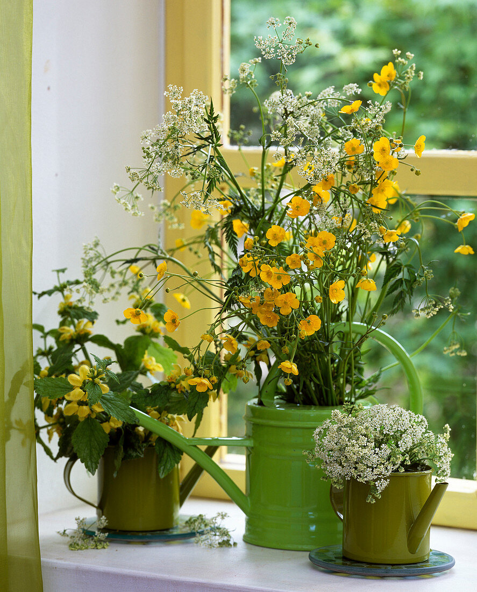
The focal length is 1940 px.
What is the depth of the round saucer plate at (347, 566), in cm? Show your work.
Edge pixels: (308, 557), (454, 566)
Physical size ≈ 19.1 cm
Size in pixels = sqrt((454 - 308)^2 + (566 - 557)^2) = 146 px
Depth = focal length * physical size / size in pixels = 1940 * 19.1 / 146 = 253.8 cm
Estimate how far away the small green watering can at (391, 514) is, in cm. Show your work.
Edge pixels: (343, 492), (445, 492)
Physical size ≈ 13.2 cm
Size in pixels = 445 - 343 = 102 px
Depth = focal length * physical size / size in pixels = 1940 * 13.2 / 102 = 251.1 cm
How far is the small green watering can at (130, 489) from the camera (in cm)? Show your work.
Edge pixels: (64, 481), (196, 481)
Physical size ≈ 18.4 cm
Size in pixels = 196 - 64 = 132 px
Depth = focal length * physical size / size in pixels = 1940 * 18.4 / 132 = 270.4 cm
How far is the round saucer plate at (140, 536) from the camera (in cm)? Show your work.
Edge pixels: (83, 532), (196, 531)
Physical size ≈ 15.6 cm
Size in pixels = sqrt((196 - 83)^2 + (532 - 531)^2) = 113 px
Depth = focal length * physical size / size in pixels = 1940 * 15.6 / 113 = 267.8 cm
